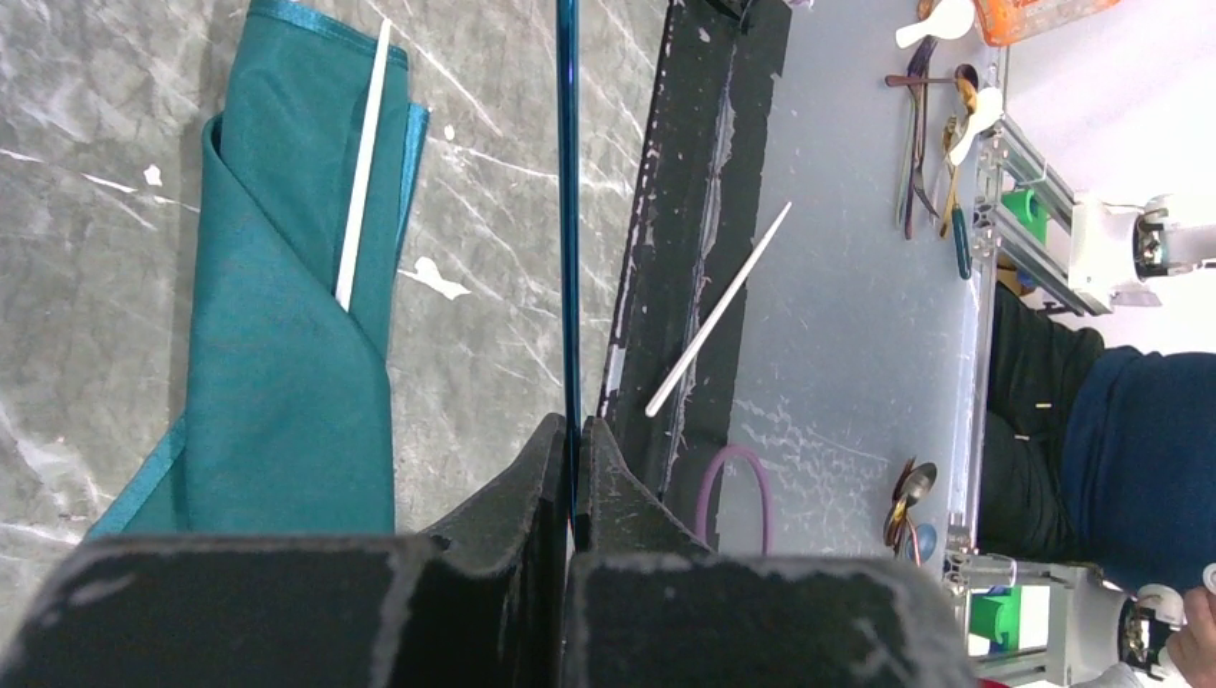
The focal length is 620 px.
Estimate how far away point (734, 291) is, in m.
0.469
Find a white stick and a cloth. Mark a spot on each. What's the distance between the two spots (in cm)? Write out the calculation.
White stick: at (744, 271), depth ≈ 47.7 cm
Cloth: at (1142, 426), depth ≈ 82.9 cm
Gap in the image plane ≈ 64.1 cm
Depth gap = 82.9 - 47.7 = 35.2 cm
Total distance = √(gap in the image plane² + depth gap²) = √(64.1² + 35.2²) = 73.1 cm
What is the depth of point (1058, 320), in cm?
103.1
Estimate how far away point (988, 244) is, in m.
0.739
